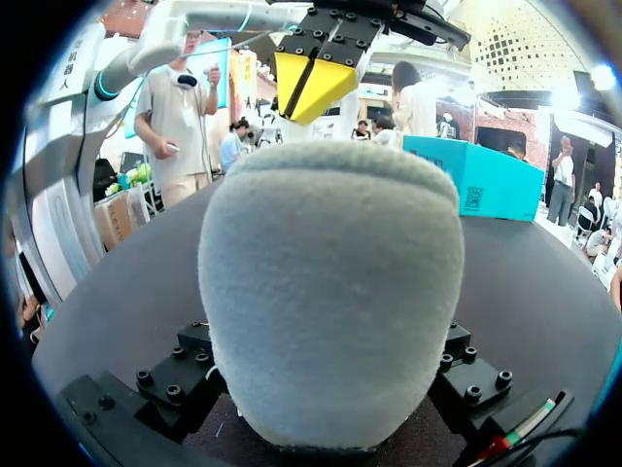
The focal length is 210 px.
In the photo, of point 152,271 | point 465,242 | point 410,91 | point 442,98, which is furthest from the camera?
point 442,98

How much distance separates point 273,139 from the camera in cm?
290.1

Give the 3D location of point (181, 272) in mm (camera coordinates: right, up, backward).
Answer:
(-163, -38, -189)

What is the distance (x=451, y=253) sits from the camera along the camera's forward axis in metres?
0.038

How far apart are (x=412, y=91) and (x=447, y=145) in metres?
1.187

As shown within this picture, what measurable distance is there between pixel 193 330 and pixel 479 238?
349mm

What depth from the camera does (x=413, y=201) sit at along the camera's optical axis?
3.7 cm

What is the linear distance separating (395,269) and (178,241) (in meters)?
0.318

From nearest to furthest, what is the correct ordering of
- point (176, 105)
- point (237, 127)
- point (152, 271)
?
point (152, 271) < point (176, 105) < point (237, 127)

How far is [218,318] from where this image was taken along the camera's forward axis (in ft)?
0.135

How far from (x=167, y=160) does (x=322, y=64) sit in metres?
1.035

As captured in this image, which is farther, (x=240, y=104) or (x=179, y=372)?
(x=240, y=104)

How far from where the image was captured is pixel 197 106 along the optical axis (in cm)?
78.1

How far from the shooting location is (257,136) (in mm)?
3195

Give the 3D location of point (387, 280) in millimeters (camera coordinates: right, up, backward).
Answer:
(11, -8, -36)

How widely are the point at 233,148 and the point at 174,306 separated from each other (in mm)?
2550

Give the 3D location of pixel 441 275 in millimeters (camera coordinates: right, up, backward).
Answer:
(24, -8, -37)

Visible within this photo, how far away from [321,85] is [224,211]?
0.241 ft

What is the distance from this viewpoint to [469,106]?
12.610ft

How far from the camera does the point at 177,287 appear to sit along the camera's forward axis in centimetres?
16.8

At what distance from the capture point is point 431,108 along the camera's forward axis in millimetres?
1106

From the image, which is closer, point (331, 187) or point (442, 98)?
point (331, 187)

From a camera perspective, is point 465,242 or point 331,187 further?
point 465,242
